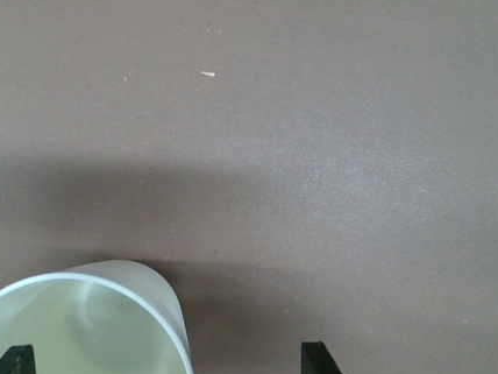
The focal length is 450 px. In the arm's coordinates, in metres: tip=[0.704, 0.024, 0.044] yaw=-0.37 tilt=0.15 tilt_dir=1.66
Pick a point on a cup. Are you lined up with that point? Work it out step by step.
Cup: at (104, 326)
Going straight down, the gripper lands at: (178, 321)
Offset right in the picture ≈ -0.036 m
Offset up in the picture ≈ -0.005 m
Picture right, in the arm's axes = (cos(yaw), sin(yaw)) = (cos(-0.37), sin(-0.37)) = (0.932, -0.362)
Picture up, in the arm's axes = (-sin(yaw), cos(yaw)) = (0.362, 0.932)
Move = offset right × picture right + offset up × picture up = -0.036 × (0.932, -0.362) + (-0.005) × (0.362, 0.932) = (-0.035, 0.008) m
New position = tip + move = (0.704, 0.024) + (-0.035, 0.008) = (0.669, 0.032) m
Length of the move = √((-0.035)² + 0.008²) = 0.036 m
Lined up (within 0.02 m)? 0.036 ≥ 0.02, so no
